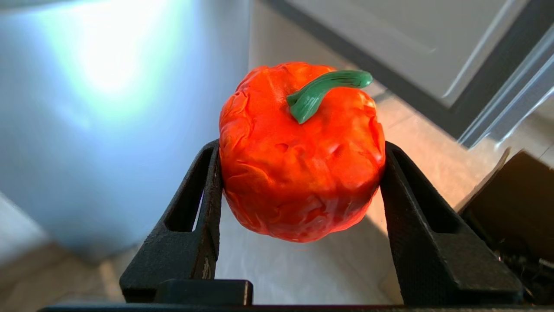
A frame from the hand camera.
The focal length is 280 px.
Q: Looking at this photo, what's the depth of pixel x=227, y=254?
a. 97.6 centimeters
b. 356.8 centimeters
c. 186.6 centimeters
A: a
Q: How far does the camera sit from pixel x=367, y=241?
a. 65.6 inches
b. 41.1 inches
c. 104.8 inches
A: b
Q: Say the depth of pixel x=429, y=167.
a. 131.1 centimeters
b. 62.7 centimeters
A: a
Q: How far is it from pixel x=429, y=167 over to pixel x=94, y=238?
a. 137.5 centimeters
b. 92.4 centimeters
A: a
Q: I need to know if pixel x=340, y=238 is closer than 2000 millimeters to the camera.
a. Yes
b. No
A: a
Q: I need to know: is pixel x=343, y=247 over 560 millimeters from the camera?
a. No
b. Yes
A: b
